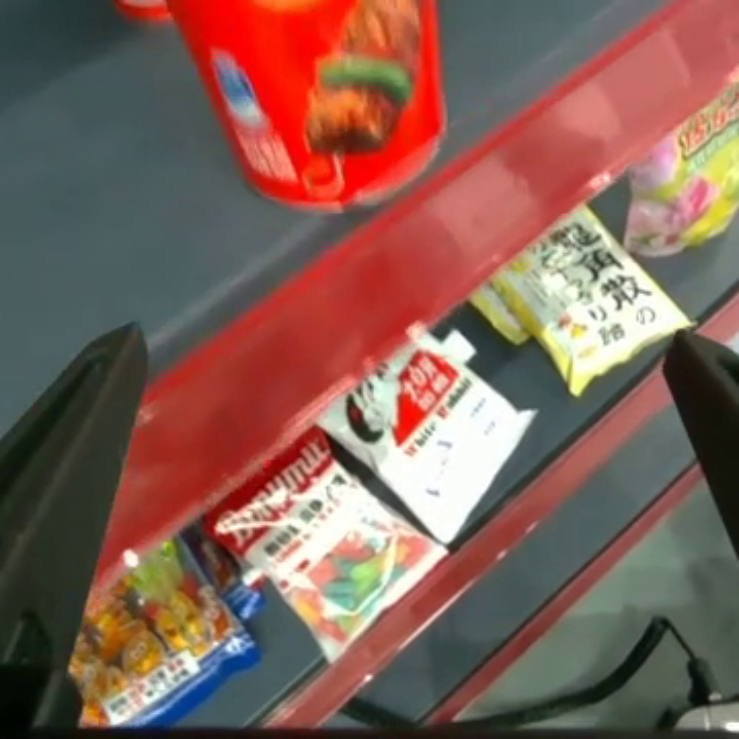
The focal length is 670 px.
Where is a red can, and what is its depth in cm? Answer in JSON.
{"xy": [310, 93], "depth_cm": 16.0}
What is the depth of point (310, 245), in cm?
18.8
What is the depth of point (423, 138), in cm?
18.6
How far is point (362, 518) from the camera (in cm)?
56.2
